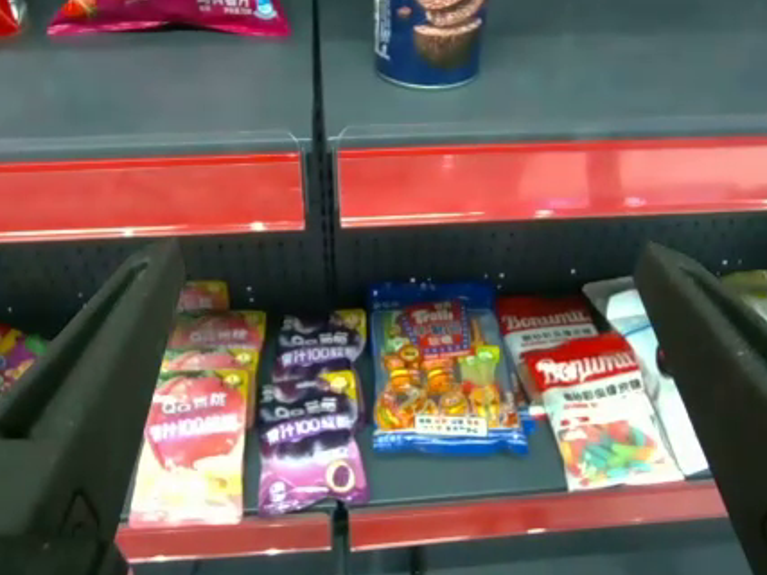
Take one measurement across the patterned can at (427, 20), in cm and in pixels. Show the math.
Actual size ≈ 6.3 cm
Edge pixels: (376, 20), (484, 20)
Size in the image = 484 - 376 = 108 px
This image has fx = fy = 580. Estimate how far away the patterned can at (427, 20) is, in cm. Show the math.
Depth = focal length * actual size / size in the image = 580 * 6.3 / 108 = 33.8 cm
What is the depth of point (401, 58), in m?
0.347
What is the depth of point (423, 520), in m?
0.593
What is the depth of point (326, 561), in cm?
62.2
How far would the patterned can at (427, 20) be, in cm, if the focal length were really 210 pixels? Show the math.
Depth = focal length * actual size / size in the image = 210 * 6.3 / 108 = 12.2 cm
